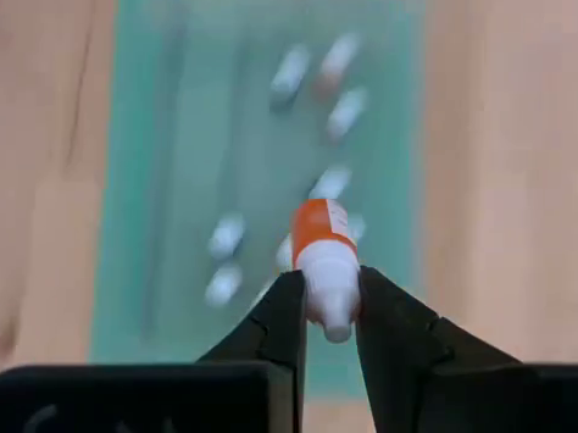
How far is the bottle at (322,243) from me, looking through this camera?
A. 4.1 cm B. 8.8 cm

B

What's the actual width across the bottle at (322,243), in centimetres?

1.2 cm

